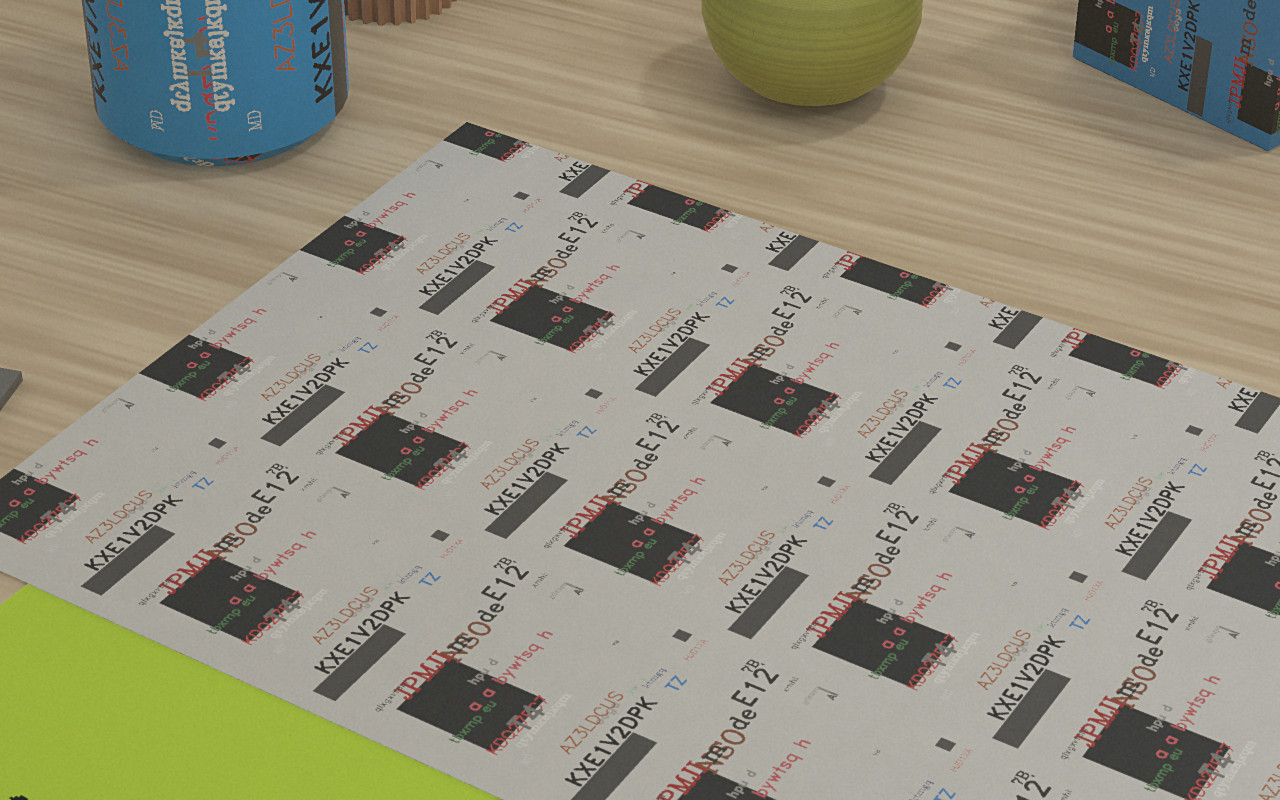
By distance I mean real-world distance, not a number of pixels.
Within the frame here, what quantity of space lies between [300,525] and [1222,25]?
0.951ft

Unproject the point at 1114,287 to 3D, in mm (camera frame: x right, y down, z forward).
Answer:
(118, -28, 735)

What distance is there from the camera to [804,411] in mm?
692

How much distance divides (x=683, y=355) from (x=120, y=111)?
172mm

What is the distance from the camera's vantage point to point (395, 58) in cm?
82.5

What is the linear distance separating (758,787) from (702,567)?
0.228 feet

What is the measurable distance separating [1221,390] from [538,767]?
20.5cm

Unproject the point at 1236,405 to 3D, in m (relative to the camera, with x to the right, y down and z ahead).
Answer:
(0.141, 0.001, 0.694)

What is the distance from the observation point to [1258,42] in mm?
773

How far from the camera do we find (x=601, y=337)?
715mm

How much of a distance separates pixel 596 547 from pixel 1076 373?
0.132 m

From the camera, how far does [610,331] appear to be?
718mm

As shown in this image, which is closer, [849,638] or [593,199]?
[849,638]

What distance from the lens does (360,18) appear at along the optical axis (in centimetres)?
84.2

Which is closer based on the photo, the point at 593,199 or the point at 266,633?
the point at 266,633

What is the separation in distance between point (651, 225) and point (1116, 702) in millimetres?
204

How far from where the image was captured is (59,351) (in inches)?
27.98

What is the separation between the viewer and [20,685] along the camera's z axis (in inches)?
24.17

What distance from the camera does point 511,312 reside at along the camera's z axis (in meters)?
0.724

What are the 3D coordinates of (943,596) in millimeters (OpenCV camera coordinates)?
(66, 43, 638)
